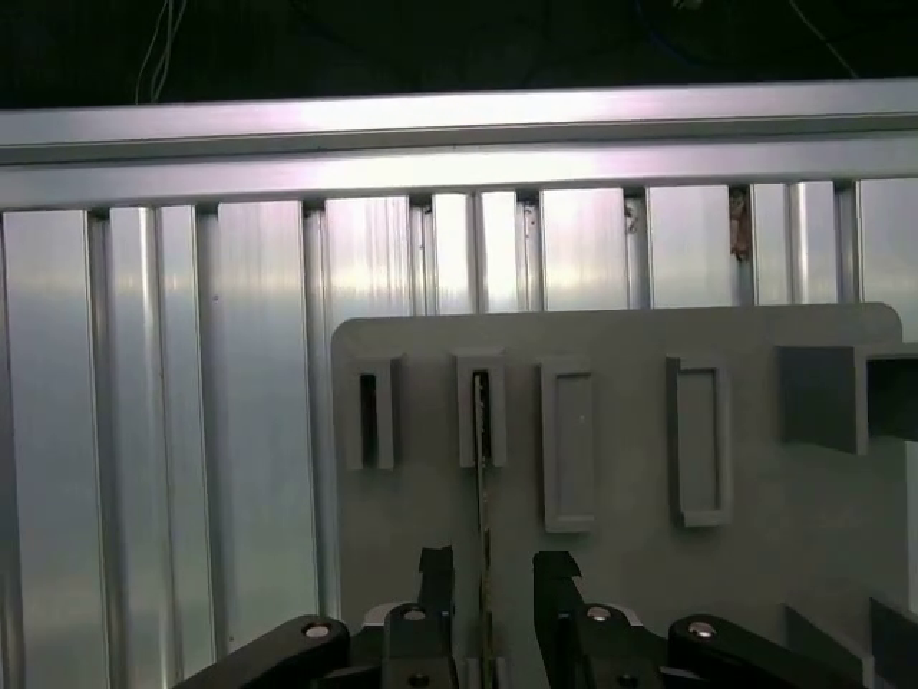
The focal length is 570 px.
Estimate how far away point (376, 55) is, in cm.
103.0
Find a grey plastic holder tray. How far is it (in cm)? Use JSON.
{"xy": [649, 462], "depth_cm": 20.4}
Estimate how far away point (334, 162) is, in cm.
21.1
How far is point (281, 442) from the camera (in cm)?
21.1
